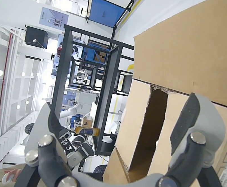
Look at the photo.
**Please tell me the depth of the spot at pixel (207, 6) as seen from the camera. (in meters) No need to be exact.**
0.14 m

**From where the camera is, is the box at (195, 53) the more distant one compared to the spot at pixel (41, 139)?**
yes

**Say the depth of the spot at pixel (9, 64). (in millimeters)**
4853 mm

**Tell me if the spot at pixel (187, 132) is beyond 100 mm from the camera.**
no

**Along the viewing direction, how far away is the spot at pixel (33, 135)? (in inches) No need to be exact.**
3 in

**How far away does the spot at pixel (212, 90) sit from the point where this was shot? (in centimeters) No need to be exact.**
15 cm

